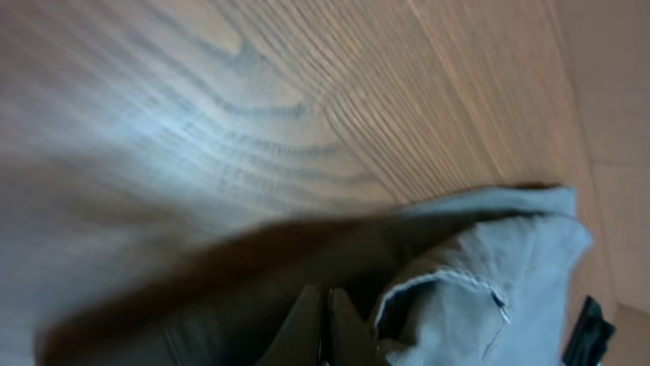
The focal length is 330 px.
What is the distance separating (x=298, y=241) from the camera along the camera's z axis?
0.567 ft

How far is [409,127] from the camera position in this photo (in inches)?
8.24

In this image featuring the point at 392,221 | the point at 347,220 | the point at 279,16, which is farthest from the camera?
the point at 392,221

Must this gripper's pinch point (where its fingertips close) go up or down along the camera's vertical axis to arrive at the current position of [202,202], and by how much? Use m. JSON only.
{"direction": "up", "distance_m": 0.026}

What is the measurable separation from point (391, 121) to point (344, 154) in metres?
0.04

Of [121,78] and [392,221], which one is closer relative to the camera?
[121,78]

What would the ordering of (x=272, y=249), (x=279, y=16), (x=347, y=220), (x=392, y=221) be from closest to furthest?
(x=279, y=16), (x=272, y=249), (x=347, y=220), (x=392, y=221)

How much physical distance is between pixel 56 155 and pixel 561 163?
46.5 cm

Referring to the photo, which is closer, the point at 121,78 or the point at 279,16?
the point at 121,78

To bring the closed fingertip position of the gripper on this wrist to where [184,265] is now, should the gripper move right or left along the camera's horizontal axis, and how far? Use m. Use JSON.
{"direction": "left", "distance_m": 0.059}

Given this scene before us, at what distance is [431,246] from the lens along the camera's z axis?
0.743ft

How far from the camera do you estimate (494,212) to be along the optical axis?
0.926 ft

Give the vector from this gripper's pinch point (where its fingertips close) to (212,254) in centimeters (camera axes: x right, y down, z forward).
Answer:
(-4.9, -0.3, 5.0)

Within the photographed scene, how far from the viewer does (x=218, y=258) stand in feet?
0.48

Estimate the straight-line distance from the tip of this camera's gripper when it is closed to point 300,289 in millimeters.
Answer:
78

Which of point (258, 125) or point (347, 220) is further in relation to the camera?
point (347, 220)

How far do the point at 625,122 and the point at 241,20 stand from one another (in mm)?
445

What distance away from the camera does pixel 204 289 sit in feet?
0.48

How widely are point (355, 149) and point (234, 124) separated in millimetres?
72

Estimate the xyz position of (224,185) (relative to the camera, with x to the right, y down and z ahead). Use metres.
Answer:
(-0.044, 0.001, 0.143)

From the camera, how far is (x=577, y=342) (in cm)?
60.0

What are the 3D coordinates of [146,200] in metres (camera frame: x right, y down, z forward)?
(-0.068, 0.006, 0.125)

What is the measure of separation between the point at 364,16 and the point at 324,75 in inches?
1.57

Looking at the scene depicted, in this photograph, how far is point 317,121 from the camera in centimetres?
16.6

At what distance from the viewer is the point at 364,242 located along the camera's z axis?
196mm

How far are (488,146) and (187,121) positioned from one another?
24.1cm

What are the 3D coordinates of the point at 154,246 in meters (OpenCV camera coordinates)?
(-0.068, 0.025, 0.130)
